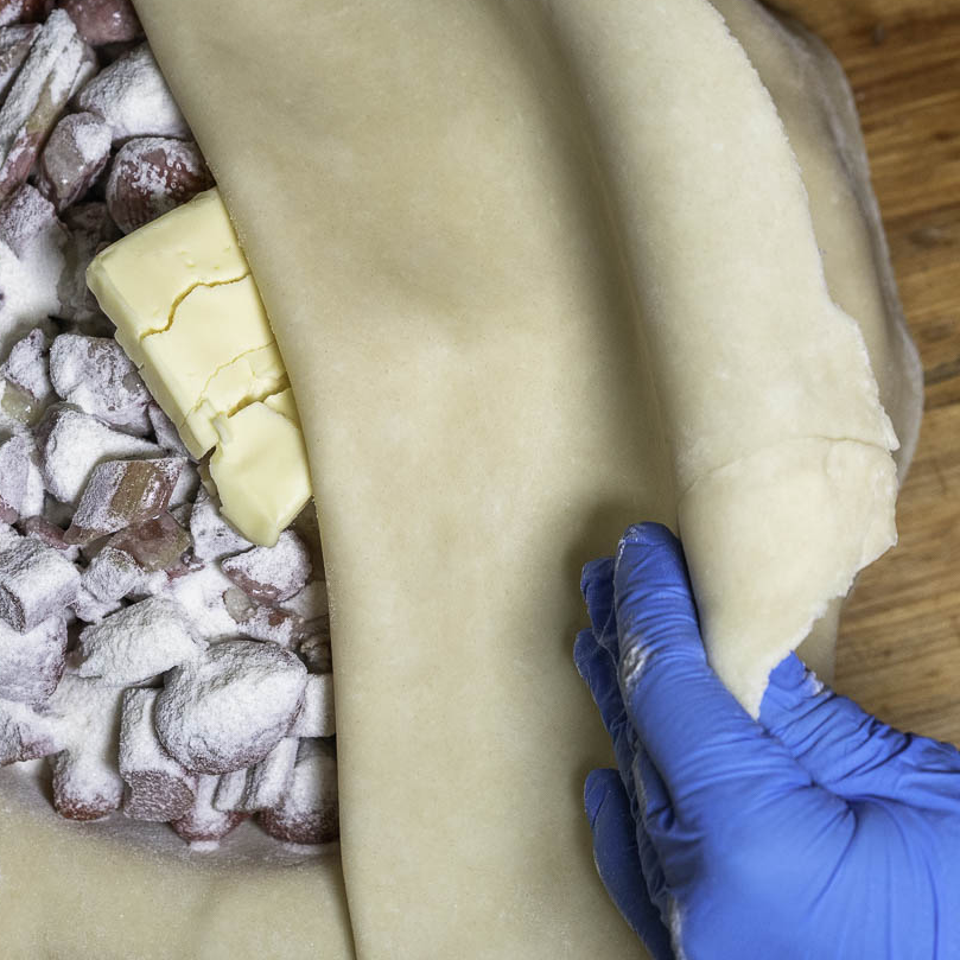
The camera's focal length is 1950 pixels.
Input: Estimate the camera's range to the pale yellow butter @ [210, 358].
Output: 15.9 in
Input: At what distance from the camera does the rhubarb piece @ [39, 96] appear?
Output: 17.2 in
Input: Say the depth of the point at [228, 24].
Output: 16.9 in
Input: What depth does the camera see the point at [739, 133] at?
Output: 13.7 in
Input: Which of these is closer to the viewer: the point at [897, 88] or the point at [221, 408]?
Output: The point at [221, 408]
